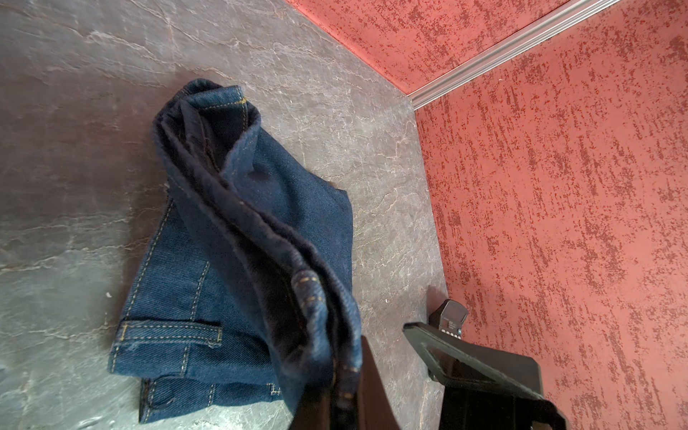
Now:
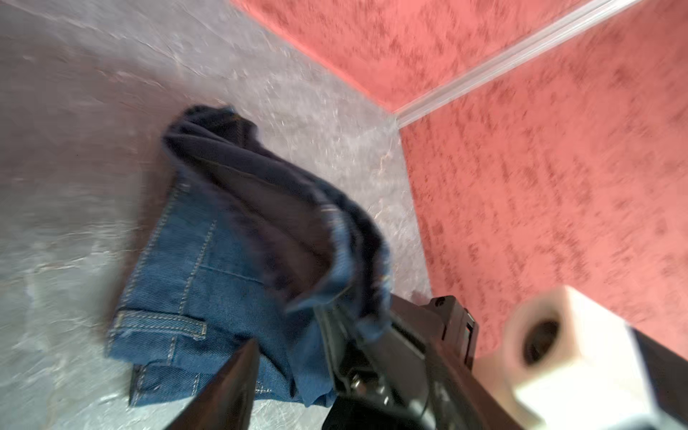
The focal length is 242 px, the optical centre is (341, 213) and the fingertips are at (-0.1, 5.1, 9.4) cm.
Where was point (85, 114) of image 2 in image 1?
[53, 82]
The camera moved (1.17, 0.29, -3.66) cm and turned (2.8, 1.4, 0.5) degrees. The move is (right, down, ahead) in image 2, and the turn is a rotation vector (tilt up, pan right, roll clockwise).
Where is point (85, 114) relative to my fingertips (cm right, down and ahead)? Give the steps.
Match in image 1: (53, 82)
Lens distortion: small
With the camera's turn undone = (53, 82) rotated by (-2.8, -1.4, -0.5) degrees = (45, 96)
Disparity in x = 45 − 85 = -40 px
Pixels from centre = 45 − 341 = -296 px
Depth = (focal length × move right − pixels from centre × move ahead) / disparity = (242 × 1.17 − (-296) × (-3.66)) / (-40) = (283.14 − 1083.36) / (-40) = -800.22 / (-40) = 20.0 cm
Right of the camera ≈ -21.2 cm
Down from the camera ≈ -7.6 cm
From the fingertips = (right, down, depth) − fingertips = (-21.2, -7.6, 20.0) − (-0.1, 5.1, 9.4) = (-21.1, -12.7, 10.6) cm
Between the fingers? no
